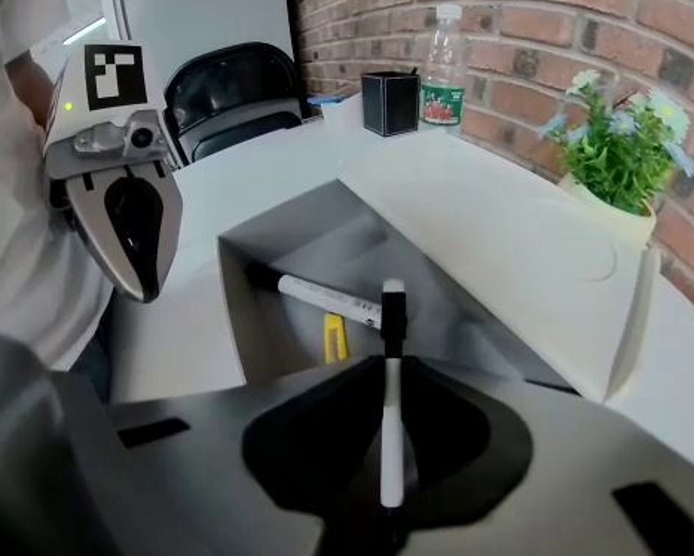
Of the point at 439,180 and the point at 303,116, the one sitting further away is the point at 303,116.
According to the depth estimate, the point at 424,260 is 17 cm from the camera.
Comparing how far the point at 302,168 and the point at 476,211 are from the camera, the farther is the point at 302,168.
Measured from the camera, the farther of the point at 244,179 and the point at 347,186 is the point at 244,179.
